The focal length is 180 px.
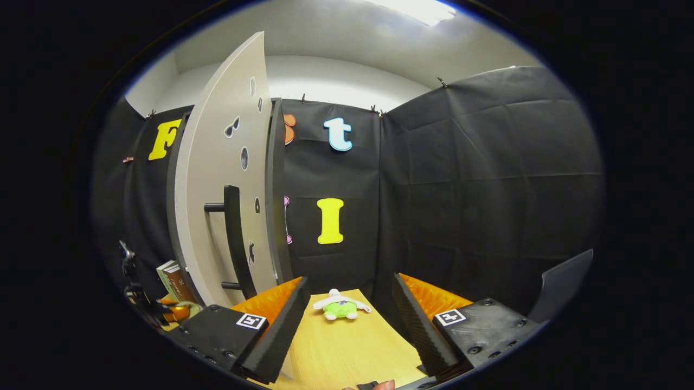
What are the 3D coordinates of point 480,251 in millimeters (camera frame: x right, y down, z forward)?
(594, 267, 586)

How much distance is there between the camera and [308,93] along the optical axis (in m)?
1.083

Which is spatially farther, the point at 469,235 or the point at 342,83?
the point at 342,83

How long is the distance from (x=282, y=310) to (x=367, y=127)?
141.9 centimetres

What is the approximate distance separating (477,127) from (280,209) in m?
0.966

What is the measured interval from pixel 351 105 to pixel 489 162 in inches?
45.06

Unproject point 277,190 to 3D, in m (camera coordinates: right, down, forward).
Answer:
(-0.237, -0.034, 0.548)

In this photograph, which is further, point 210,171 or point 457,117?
point 457,117

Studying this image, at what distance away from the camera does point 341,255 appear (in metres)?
1.165

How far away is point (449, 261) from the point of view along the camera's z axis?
0.724 metres

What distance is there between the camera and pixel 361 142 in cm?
125.1

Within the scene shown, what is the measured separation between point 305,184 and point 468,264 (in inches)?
41.47

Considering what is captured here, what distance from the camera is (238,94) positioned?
0.605ft

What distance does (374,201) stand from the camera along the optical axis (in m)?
1.272

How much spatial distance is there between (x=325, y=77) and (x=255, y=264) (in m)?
1.601

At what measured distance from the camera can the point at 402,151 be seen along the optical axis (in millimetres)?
1085

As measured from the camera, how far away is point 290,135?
102.5 centimetres

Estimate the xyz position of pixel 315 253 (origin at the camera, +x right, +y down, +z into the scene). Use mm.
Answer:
(-215, 411, 1092)

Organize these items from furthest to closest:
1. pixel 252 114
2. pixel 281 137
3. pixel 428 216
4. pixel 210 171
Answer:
pixel 428 216 → pixel 281 137 → pixel 252 114 → pixel 210 171

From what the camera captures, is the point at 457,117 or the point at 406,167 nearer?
the point at 457,117

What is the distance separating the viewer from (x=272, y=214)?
0.460 metres

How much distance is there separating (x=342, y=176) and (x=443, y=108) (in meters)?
0.822

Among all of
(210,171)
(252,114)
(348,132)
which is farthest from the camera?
(348,132)
